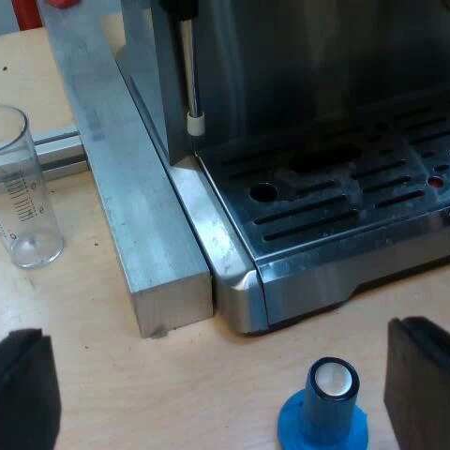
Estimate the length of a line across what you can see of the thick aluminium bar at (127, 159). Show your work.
Real size: about 5.0 cm
Edge pixels: (92, 170), (156, 150)
Apparent size = sqrt((156 - 92)^2 + (170 - 150)^2) = 67 px
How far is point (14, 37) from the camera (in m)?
0.663
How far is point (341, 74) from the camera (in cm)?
41.7
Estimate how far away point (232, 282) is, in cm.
34.3
